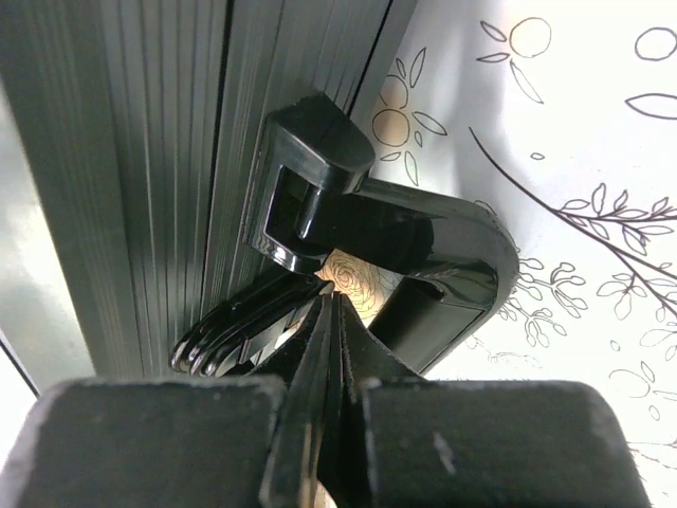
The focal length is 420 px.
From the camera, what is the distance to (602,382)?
112mm

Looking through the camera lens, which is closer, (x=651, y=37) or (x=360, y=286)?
(x=651, y=37)

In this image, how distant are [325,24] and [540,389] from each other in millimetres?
69

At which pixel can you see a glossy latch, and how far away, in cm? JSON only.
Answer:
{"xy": [244, 324], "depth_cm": 12.5}

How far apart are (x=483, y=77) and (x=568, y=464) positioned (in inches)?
3.58

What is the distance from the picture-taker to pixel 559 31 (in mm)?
83

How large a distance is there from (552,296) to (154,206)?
0.100 metres

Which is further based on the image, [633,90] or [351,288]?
[351,288]

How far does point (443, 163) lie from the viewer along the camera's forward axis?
114 mm

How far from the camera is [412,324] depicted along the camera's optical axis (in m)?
0.124

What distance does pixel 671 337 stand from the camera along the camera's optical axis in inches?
3.77

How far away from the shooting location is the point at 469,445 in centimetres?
2.8

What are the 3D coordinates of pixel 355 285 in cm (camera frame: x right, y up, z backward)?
(0.8, -1.2, -16.2)

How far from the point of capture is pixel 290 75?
75 mm

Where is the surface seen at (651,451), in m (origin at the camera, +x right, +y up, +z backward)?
(0.086, -0.053, -0.112)

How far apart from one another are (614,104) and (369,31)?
0.052 m

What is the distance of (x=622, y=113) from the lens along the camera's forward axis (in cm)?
8.3

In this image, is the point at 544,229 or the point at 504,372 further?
the point at 504,372
